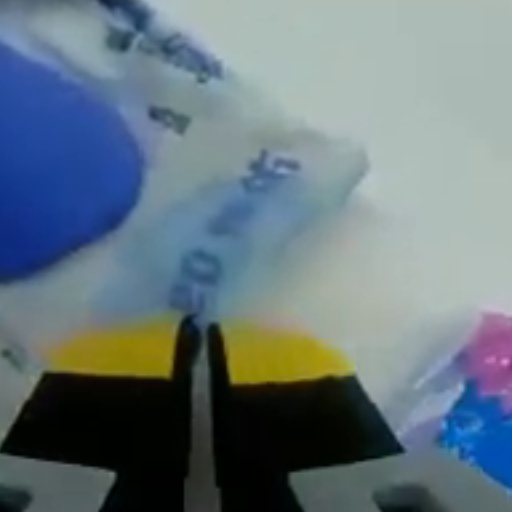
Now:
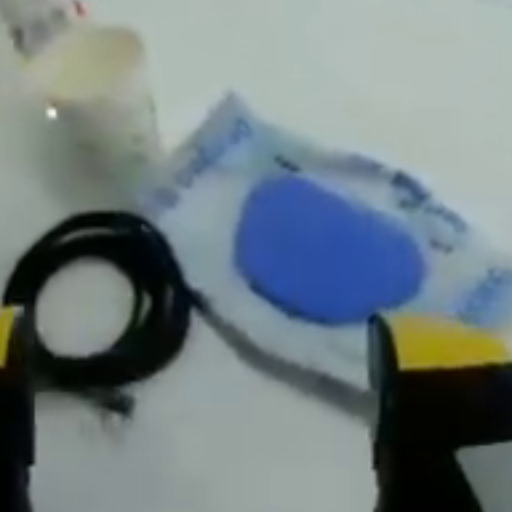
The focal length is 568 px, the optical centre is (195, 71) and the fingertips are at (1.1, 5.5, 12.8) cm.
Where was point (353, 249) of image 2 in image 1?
[35, 143]
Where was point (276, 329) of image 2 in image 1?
out of view
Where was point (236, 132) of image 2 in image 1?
out of view
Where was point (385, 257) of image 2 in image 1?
[81, 152]
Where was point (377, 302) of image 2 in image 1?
[68, 237]
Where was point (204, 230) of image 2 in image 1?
out of view
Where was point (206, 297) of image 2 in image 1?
out of view
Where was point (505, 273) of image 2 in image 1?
[287, 163]
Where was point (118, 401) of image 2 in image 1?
out of view
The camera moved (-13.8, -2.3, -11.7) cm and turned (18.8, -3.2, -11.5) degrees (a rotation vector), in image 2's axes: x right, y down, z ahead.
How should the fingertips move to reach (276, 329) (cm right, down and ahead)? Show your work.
In image 1: out of view, so can't triangulate
Estimated depth ≈ 24.8 cm
Right of the camera ≈ 3.8 cm
Down from the camera ≈ 12.2 cm
From the fingertips = (right, down, depth) − fingertips = (3.8, 12.2, 24.8) − (1.1, 5.5, 12.8) = (2.7, 6.7, 12.0) cm
Would the fingertips close on that exact spot? no
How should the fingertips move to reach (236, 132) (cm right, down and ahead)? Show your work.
In image 1: out of view, so can't triangulate
Estimated depth ≈ 34.2 cm
Right of the camera = (x − centre x) × depth / focal length = (236 − 195) × 34.2 / 568 = 2.5 cm
Down from the camera = (y − centre y) × depth / focal length = (132 − 71) × 34.2 / 568 = 3.7 cm
From the fingertips = (right, down, depth) − fingertips = (2.5, 3.7, 34.2) − (1.1, 5.5, 12.8) = (1.4, -1.8, 21.4) cm
Would the fingertips close on that exact spot? no
